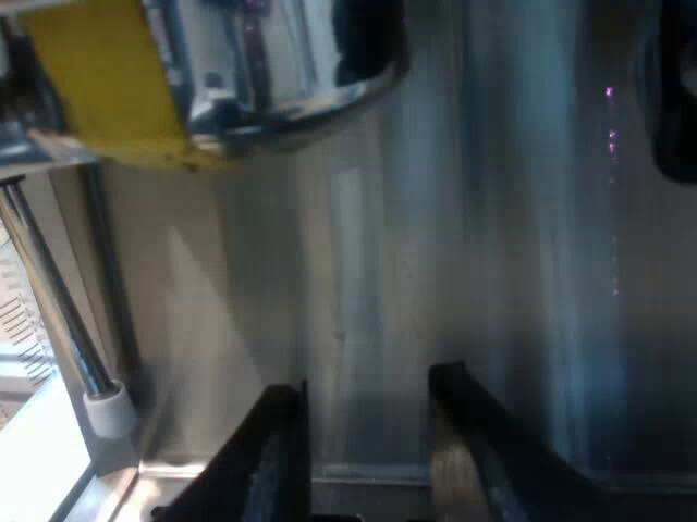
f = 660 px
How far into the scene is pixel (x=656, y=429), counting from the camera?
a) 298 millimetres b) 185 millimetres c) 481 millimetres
b
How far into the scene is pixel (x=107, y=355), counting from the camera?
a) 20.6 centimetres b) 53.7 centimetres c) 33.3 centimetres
a
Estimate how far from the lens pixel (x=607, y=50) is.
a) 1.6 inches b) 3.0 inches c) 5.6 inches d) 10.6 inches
c
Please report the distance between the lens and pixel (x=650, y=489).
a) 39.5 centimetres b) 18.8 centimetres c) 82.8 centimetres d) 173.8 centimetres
b
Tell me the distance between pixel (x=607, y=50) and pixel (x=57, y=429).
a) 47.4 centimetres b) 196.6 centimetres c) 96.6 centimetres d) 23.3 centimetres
d
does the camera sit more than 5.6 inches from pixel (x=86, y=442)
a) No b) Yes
b
